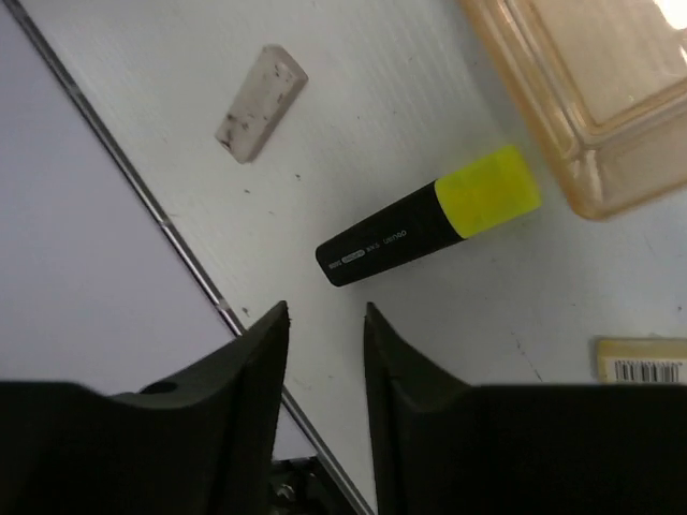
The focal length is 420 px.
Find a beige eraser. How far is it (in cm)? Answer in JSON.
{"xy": [275, 81], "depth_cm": 18.1}
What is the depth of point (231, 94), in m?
0.21
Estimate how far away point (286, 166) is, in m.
0.21
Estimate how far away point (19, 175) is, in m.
0.32
